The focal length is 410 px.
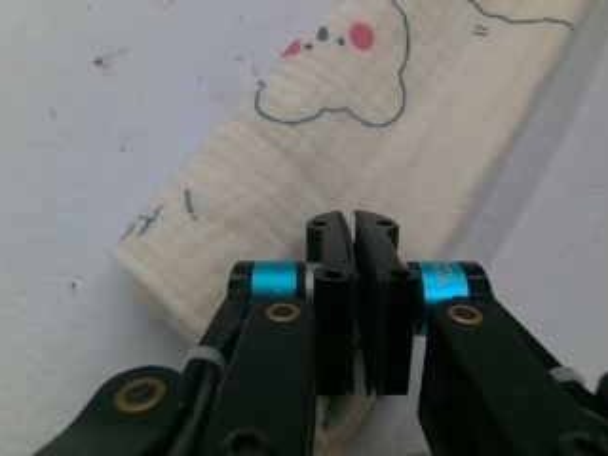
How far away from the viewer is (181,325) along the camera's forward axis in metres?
0.092

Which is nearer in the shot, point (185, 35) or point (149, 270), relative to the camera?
point (149, 270)

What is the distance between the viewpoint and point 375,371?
0.257 feet

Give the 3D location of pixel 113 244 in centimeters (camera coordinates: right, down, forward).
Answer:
(-5.5, 0.5, 11.9)

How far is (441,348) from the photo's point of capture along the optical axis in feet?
0.214

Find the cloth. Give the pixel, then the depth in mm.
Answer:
[352,122], 127 mm

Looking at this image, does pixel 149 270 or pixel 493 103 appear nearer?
pixel 149 270

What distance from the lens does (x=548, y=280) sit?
11.3cm

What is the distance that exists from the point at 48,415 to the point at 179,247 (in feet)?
0.166

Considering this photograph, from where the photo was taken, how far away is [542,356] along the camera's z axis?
6.5 cm

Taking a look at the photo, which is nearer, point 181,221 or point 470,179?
point 181,221

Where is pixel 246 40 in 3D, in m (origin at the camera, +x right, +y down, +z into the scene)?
(-0.023, -0.073, 0.159)

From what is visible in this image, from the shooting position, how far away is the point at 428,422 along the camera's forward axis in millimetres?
73

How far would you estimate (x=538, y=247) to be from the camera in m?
0.117

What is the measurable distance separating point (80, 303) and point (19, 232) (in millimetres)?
32

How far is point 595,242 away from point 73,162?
0.162m

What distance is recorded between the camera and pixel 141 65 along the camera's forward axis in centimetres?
15.3

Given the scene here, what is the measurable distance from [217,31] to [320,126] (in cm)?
7.2
